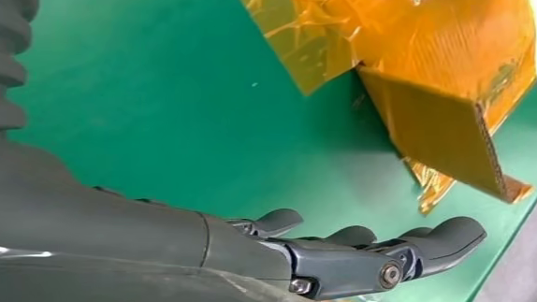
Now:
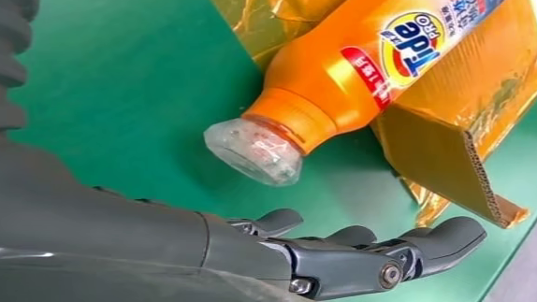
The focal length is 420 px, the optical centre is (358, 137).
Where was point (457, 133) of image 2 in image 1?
[468, 106]
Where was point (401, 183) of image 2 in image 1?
[405, 165]
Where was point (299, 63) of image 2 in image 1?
moved
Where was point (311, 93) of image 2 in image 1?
moved
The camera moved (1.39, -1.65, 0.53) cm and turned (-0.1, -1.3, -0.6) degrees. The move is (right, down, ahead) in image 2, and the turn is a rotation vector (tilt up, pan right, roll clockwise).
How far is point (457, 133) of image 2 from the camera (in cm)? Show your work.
Match in image 1: (468, 106)
Lens distortion: small
Without the rotation = (468, 106) rotated by (0.1, 1.3, 0.6) degrees = (479, 106)
Disparity in y = 106 − 133 = -27 px
Pixels from centre = 106 − 137 = -31 px
Depth = (focal length × move down − pixels from centre × move ahead) ÷ disparity = (420 × (-1.65) − (-31) × 0.53) ÷ (-27) = (-693 − (-16.43)) ÷ (-27) = -676.57 ÷ (-27) = 25.1 cm
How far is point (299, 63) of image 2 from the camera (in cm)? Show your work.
Match in image 1: it moved, so can't triangulate
Depth by eye ≈ 24.8 cm
